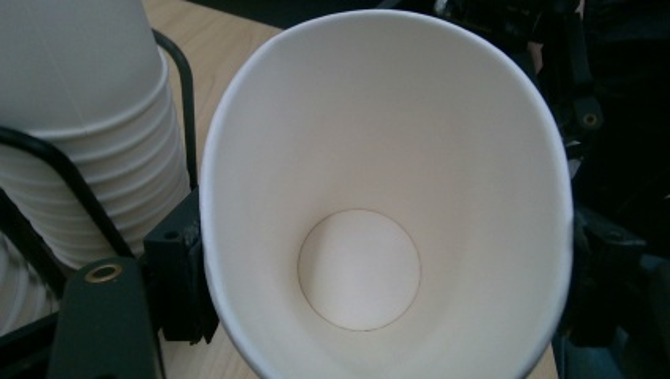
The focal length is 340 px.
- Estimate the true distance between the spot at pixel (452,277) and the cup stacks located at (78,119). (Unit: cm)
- 14.8 cm
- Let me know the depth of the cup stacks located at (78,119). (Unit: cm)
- 13.1 cm
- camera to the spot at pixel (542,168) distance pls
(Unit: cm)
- 7.4 cm
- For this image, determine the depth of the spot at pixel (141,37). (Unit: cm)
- 14.1 cm
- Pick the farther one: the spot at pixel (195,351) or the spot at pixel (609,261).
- The spot at pixel (195,351)
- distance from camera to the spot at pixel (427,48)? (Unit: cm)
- 8.5 cm
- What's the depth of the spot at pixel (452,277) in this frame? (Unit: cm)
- 10.5 cm
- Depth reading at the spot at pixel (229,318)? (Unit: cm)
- 6.4 cm
